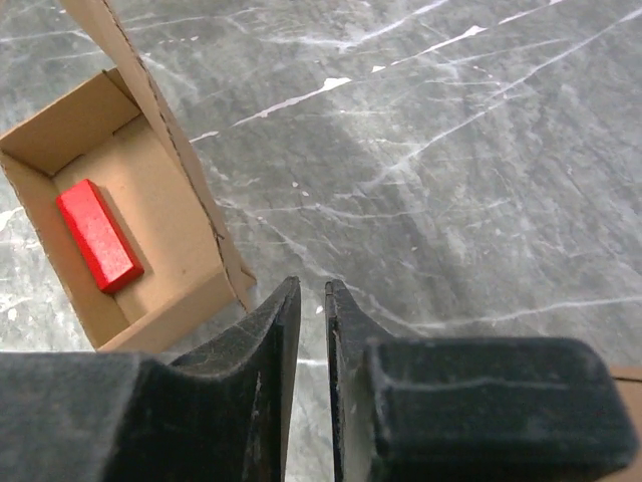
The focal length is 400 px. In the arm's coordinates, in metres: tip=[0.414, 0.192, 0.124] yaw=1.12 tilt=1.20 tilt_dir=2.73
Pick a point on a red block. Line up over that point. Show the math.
Red block: pixel (114, 265)
Going straight down, the gripper lands at: (343, 318)
Error right in the image ≈ -0.157 m
Error up in the image ≈ 0.036 m
Image right, in the arm's axes = (cos(yaw), sin(yaw)) = (cos(1.12), sin(1.12)) = (0.436, 0.900)
Image up, in the arm's axes = (-sin(yaw), cos(yaw)) = (-0.900, 0.436)
Move = error right · image right + error up · image up = -0.157 · (0.436, 0.900) + 0.036 · (-0.900, 0.436) = (-0.101, -0.126) m
New position = tip + move = (0.414, 0.192) + (-0.101, -0.126) = (0.313, 0.066) m
Distance to move = √((-0.101)² + (-0.126)²) = 0.161 m
Lined up before the move (within 0.02 m)? 0.161 ≥ 0.02, so no
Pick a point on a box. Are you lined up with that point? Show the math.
Box: pixel (112, 133)
Going straight down, the gripper lands at: (343, 318)
Error right in the image ≈ -0.185 m
Error up in the image ≈ 0.150 m
Image right, in the arm's axes = (cos(yaw), sin(yaw)) = (cos(1.12), sin(1.12)) = (0.436, 0.900)
Image up, in the arm's axes = (-sin(yaw), cos(yaw)) = (-0.900, 0.436)
Move = error right · image right + error up · image up = -0.185 · (0.436, 0.900) + 0.150 · (-0.900, 0.436) = (-0.216, -0.101) m
New position = tip + move = (0.414, 0.192) + (-0.216, -0.101) = (0.198, 0.091) m
Distance to move = √((-0.216)² + (-0.101)²) = 0.238 m
Lined up (within 0.02 m)? 0.238 ≥ 0.02, so no
